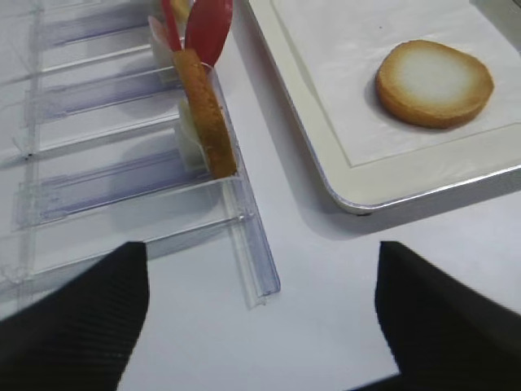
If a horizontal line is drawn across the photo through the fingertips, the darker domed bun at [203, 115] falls above it.
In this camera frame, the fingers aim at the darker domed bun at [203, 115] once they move up.
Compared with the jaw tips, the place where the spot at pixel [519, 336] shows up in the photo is lower.
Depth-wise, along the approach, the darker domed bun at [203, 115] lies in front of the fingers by 0.15 m.
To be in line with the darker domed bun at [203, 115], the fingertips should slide 0.04 m left.
